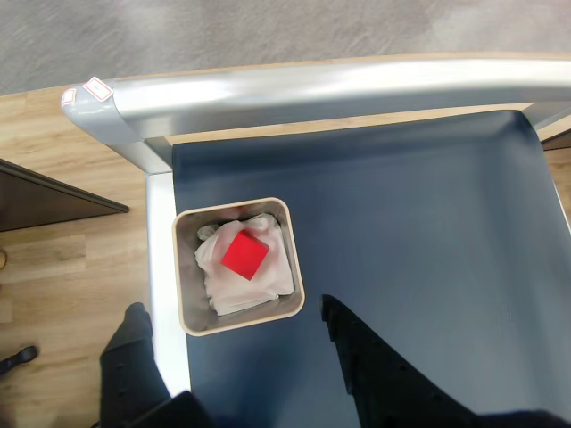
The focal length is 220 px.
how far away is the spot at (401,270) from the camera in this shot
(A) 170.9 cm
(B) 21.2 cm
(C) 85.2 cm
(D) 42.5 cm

(B)

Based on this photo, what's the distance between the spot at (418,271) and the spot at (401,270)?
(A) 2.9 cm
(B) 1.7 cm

(B)

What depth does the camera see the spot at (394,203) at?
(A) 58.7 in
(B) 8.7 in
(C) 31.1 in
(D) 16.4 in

(B)

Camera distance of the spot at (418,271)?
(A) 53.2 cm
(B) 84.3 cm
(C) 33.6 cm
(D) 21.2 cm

(D)

